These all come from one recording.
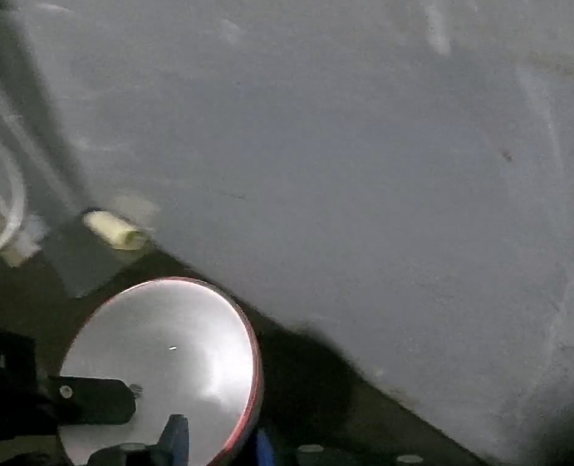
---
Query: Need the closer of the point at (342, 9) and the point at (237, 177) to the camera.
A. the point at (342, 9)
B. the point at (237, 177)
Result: A.
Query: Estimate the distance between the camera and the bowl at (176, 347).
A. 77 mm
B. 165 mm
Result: B.
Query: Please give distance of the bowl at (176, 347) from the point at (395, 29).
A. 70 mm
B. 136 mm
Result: B.
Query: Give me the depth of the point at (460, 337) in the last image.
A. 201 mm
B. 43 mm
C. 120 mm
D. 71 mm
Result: C.
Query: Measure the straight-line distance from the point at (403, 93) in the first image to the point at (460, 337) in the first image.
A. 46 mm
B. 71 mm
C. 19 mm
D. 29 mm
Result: B.
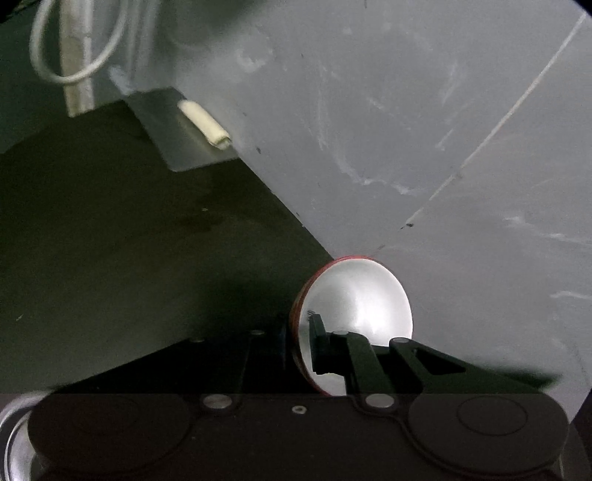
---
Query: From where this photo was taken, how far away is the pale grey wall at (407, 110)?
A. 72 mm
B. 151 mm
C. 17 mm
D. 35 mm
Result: B.
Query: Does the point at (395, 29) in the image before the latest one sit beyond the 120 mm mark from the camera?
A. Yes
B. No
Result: B.
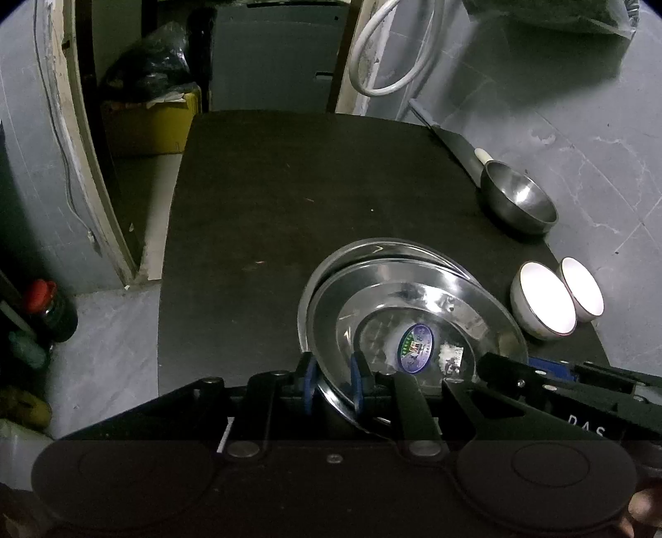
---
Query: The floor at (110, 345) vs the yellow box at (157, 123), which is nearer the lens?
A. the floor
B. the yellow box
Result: A.
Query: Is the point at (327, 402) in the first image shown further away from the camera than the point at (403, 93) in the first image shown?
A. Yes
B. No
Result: A.
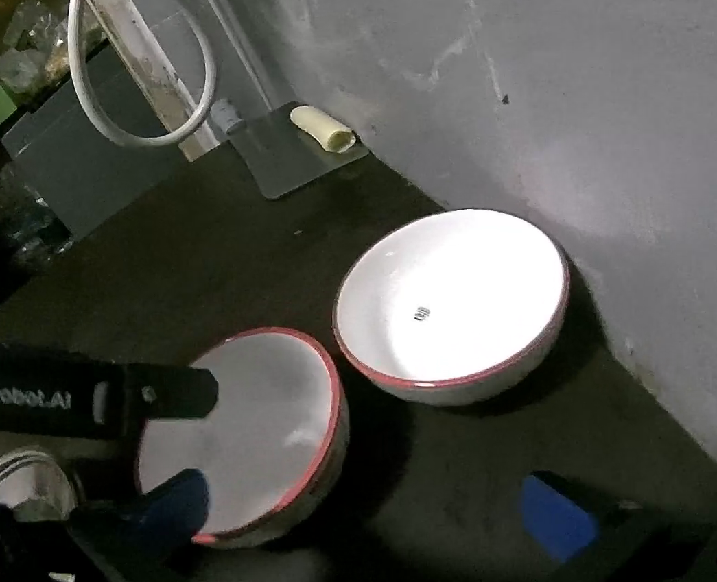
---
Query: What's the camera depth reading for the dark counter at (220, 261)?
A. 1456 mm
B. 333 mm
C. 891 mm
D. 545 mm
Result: B.
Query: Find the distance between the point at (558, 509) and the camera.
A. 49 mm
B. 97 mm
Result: B.
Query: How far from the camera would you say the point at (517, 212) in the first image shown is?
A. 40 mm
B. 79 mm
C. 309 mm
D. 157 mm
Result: B.
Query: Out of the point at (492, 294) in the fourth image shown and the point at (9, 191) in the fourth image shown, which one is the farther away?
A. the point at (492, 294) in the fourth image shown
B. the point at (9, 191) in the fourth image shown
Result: B.
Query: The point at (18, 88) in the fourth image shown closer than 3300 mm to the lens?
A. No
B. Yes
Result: B.
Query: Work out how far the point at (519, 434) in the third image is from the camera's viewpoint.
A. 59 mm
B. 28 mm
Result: A.
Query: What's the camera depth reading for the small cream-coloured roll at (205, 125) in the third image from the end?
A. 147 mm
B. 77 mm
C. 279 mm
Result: C.
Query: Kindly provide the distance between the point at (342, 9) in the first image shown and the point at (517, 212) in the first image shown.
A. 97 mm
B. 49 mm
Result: B.
